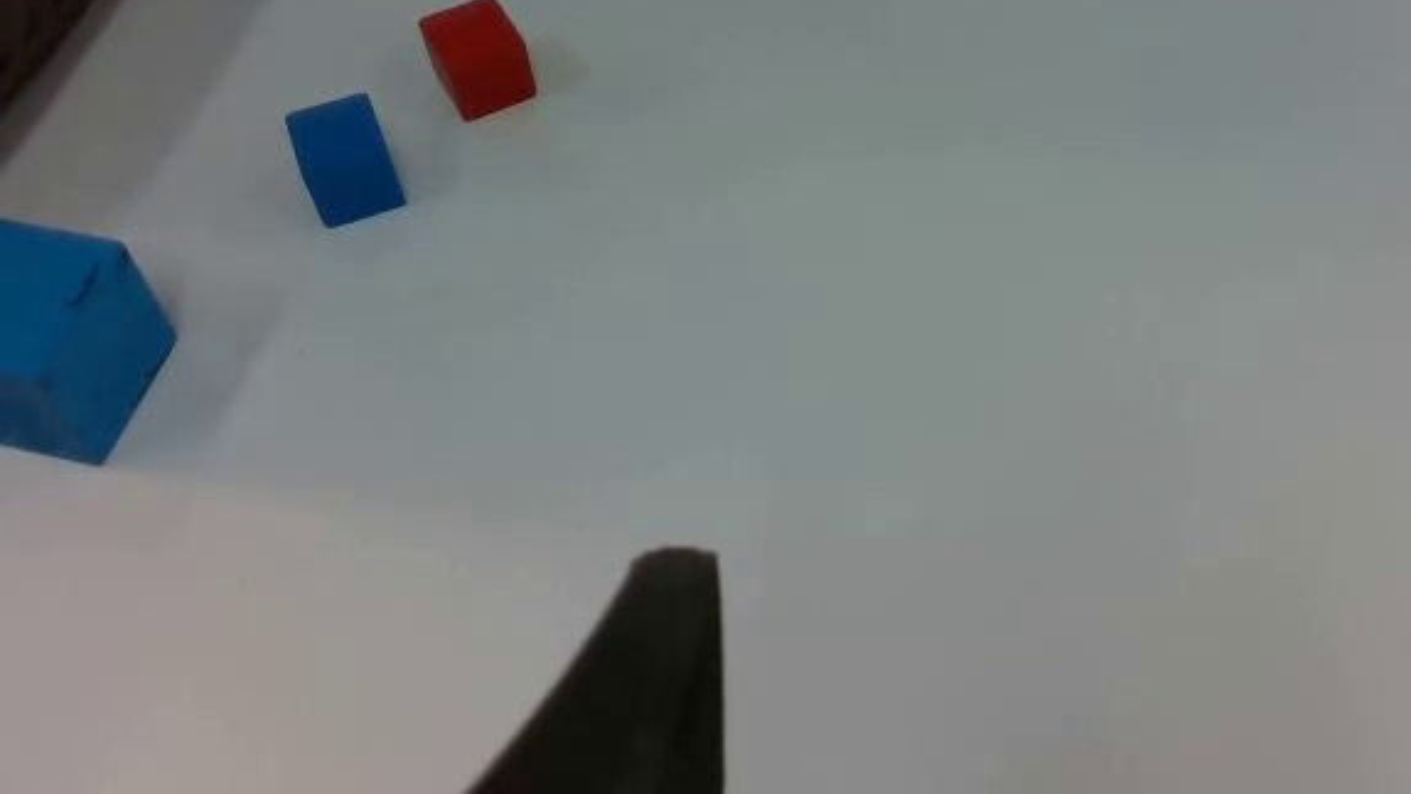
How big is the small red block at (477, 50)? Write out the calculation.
Actual size: about 3.9 cm
Endpoints: (461, 6), (500, 110)
Size in pixels = sqrt((500 - 461)^2 + (110 - 6)^2) = 111 px
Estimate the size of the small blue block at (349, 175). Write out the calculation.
Actual size: about 4.0 cm
Endpoints: (326, 104), (364, 218)
Size in pixels = sqrt((364 - 326)^2 + (218 - 104)^2) = 120 px
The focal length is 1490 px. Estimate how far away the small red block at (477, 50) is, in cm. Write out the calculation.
Depth = focal length * actual size / size in pixels = 1490 * 3.9 / 111 = 52.4 cm
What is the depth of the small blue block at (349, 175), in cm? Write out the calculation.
Depth = focal length * actual size / size in pixels = 1490 * 4.0 / 120 = 49.7 cm
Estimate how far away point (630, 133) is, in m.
0.54
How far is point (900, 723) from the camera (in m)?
0.40
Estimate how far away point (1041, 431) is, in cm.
45.2
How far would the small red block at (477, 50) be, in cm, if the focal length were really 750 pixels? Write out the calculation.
Depth = focal length * actual size / size in pixels = 750 * 3.9 / 111 = 26.4 cm
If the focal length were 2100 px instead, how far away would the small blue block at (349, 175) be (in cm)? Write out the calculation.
Depth = focal length * actual size / size in pixels = 2100 * 4.0 / 120 = 70.0 cm
